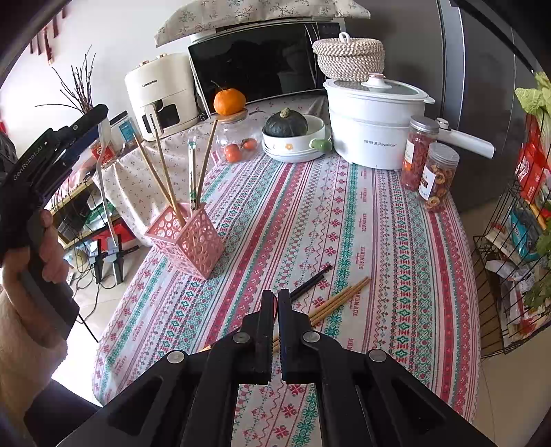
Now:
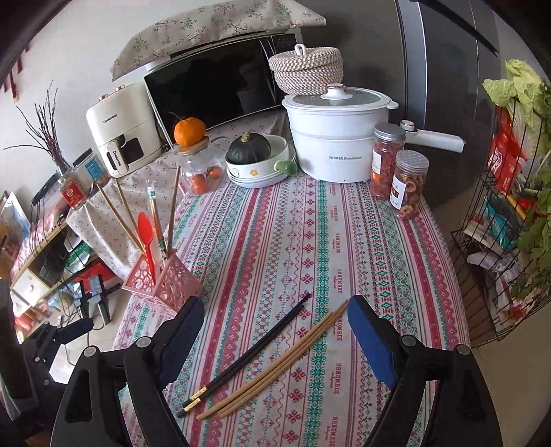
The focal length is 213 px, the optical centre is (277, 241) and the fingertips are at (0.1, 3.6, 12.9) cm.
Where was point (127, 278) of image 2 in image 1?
[149, 229]
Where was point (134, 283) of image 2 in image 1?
[157, 233]
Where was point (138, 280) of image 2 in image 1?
[161, 230]
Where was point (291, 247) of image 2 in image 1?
[318, 220]
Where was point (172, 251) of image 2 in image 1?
[200, 204]
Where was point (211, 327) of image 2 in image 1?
[227, 287]
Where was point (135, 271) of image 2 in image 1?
[159, 221]
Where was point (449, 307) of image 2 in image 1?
[465, 302]
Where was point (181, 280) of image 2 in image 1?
[205, 234]
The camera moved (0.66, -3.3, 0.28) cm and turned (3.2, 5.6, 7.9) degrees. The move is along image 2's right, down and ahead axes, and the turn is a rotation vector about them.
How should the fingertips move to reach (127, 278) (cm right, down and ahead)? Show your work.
Same point in image 1: (149, 229)
Lens distortion: too large to triangulate
Estimated depth ~ 25.1 cm
Right of the camera ~ -21.8 cm
Down from the camera ~ 5.4 cm
From the fingertips = (right, down, depth) - fingertips = (-21.8, 5.4, 25.1) - (0.1, 3.6, 12.9) = (-21.9, 1.8, 12.2) cm
Would the fingertips close on that exact spot? no
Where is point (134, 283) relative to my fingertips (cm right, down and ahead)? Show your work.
Same point in image 1: (157, 233)
Lens distortion: too large to triangulate
Estimated depth ~ 26.3 cm
Right of the camera ~ -21.4 cm
Down from the camera ~ 6.3 cm
From the fingertips = (right, down, depth) - fingertips = (-21.4, 6.3, 26.3) - (0.1, 3.6, 12.9) = (-21.5, 2.7, 13.4) cm
Would the fingertips close on that exact spot? no
